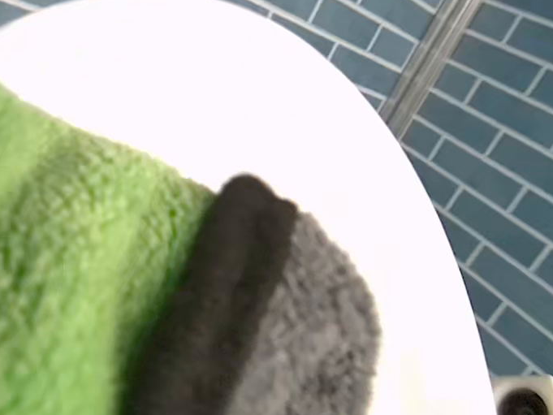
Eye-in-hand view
**Question:** Camera-to-point column 453, row 321 range? (Unit: cm)
**Answer:** 21.6 cm

**Question:** Work out how far point column 524, row 219 is from point column 453, row 321. (Unit: cm)
**Answer:** 56.2 cm

**Question:** Depth to point column 439, row 191, please. (Unit: cm)
**Answer:** 79.2 cm

**Question:** Which is closest to the camera between point column 317, row 250 and point column 451, row 25?
**Answer:** Point column 317, row 250

